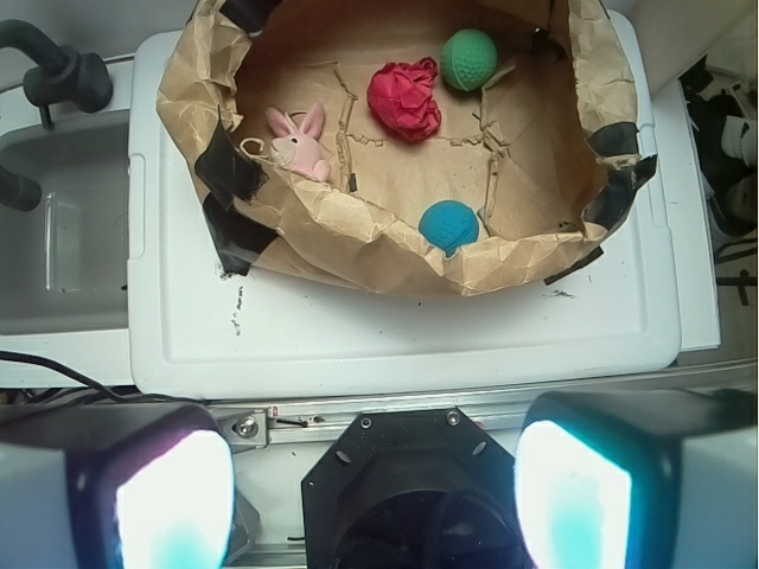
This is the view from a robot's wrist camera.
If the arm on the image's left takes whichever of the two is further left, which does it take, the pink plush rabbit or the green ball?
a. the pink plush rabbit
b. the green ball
a. the pink plush rabbit
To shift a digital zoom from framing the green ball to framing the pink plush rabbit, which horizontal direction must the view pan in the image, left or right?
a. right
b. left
b. left
